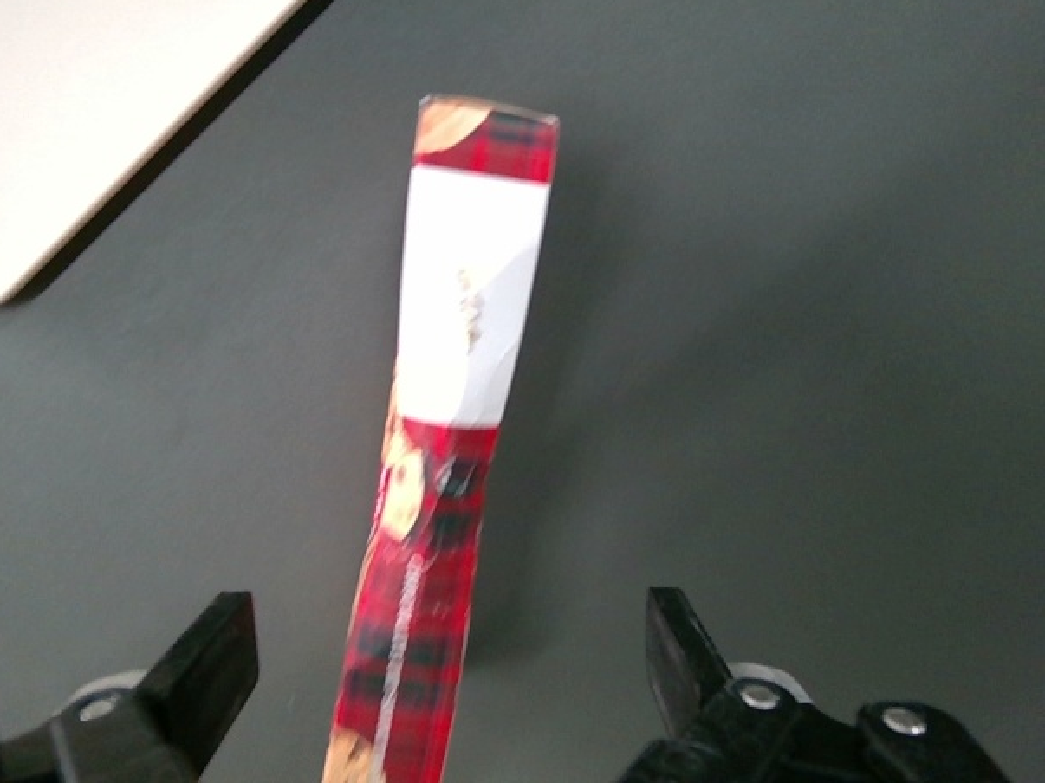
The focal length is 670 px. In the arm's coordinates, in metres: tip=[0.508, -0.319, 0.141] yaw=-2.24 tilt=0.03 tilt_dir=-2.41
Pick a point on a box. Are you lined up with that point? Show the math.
Box: at (444, 472)
Spot straight below the gripper: (449, 534)
Offset right in the image ≈ -0.001 m
Offset up in the image ≈ 0.019 m
Image right, in the arm's axes = (cos(yaw), sin(yaw)) = (cos(-2.24), sin(-2.24)) = (-0.620, -0.784)
Image up, in the arm's axes = (-sin(yaw), cos(yaw)) = (0.784, -0.620)
Move = offset right × image right + offset up × image up = -0.001 × (-0.620, -0.784) + 0.019 × (0.784, -0.620) = (0.016, -0.011) m
New position = tip + move = (0.508, -0.319) + (0.016, -0.011) = (0.524, -0.330) m
Distance to move = √(0.016² + (-0.011)²) = 0.019 m
Lined up (within 0.02 m)? 0.019 < 0.02, so yes
